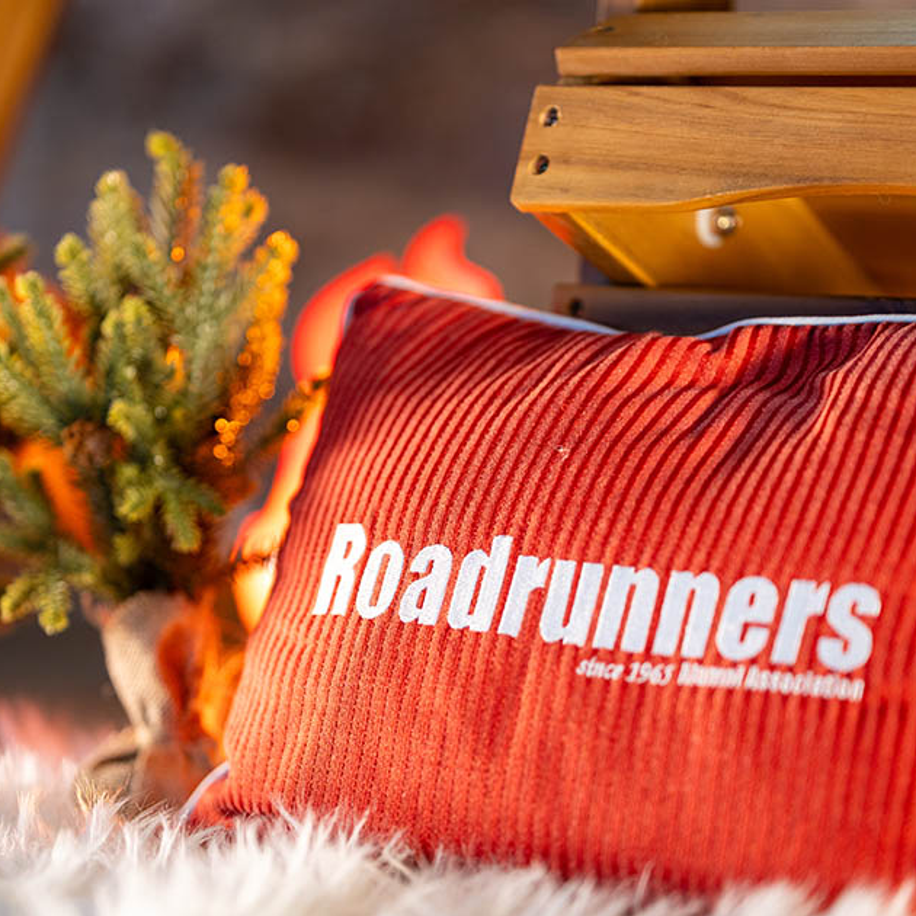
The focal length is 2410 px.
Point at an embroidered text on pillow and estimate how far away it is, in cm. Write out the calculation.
Pixel: (607, 611)
Endpoints: (324, 569), (868, 641)
Size in pixels = sqrt((868 - 324)**2 + (641 - 569)**2) = 549 px
Physical size ~ 28.6 cm
Depth = focal length * physical size / size in pixels = 2410 * 28.6 / 549 = 125.5 cm
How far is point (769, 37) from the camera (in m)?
1.475
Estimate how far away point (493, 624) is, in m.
1.282
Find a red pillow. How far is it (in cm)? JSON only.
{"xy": [736, 604], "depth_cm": 123.1}
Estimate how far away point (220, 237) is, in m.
1.586
